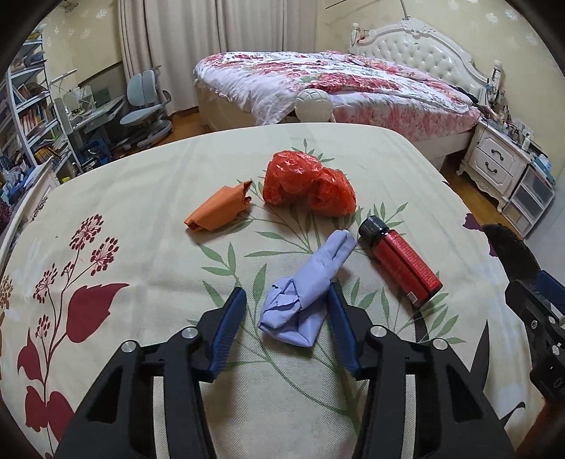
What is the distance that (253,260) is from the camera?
0.149 meters

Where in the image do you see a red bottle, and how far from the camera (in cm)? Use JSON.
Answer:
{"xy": [403, 263], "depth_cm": 12.4}

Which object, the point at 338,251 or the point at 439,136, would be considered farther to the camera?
the point at 439,136

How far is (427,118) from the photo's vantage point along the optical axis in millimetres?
723

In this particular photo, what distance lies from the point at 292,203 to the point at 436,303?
0.470 ft

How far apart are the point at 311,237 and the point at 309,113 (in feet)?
1.399

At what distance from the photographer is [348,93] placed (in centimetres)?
53.5

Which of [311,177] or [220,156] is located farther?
[220,156]

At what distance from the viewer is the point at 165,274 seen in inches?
5.60

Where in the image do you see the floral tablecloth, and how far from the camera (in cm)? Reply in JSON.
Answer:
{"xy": [141, 198], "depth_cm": 20.3}

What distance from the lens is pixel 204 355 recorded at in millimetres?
68

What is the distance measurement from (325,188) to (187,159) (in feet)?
0.630

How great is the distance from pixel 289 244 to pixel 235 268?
0.140 feet

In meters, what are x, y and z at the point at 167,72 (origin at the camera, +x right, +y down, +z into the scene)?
(-1.368, -1.948, 1.725)

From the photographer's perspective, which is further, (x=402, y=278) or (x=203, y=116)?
(x=203, y=116)

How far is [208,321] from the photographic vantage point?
0.086 meters

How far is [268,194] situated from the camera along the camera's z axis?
0.566ft

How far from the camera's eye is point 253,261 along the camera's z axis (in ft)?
0.488

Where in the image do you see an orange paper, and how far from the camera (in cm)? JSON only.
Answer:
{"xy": [219, 208], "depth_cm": 15.8}

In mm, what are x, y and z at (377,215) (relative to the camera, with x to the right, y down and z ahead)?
(82, -20, 178)

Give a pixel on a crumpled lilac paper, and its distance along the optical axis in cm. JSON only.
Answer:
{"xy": [307, 293], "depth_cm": 11.0}

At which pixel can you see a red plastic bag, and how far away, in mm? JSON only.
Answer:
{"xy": [307, 184], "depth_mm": 150}
